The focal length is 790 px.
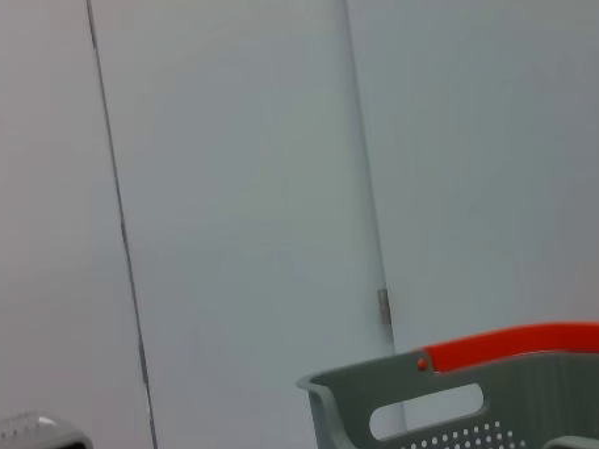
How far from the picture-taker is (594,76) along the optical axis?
0.654m

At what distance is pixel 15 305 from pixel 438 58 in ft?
1.664

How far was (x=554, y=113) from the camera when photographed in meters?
0.698

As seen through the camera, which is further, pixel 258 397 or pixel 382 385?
pixel 258 397

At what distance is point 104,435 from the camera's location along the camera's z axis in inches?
34.33

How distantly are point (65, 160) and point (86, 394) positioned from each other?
249mm

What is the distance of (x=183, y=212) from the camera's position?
0.901m

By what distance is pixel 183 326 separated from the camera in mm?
900

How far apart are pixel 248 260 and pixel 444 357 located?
0.333m

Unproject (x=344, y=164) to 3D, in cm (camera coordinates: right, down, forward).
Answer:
(5.5, -7.2, 96.0)

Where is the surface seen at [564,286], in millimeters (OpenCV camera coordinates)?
(241, 57, 712)

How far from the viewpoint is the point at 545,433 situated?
0.659 meters

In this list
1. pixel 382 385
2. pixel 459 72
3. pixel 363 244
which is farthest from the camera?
pixel 363 244

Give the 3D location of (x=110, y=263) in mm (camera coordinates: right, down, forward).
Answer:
(-203, 42, 876)

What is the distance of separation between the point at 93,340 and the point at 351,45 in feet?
1.479

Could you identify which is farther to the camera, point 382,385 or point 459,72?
point 459,72

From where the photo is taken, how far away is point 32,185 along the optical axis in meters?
0.852

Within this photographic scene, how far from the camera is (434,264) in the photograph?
878 mm

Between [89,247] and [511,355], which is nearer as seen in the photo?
[511,355]

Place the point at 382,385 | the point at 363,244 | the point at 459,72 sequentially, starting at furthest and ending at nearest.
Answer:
1. the point at 363,244
2. the point at 459,72
3. the point at 382,385

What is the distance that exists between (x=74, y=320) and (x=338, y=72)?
414mm

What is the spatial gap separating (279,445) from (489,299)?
0.311 metres

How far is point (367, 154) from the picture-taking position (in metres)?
0.962
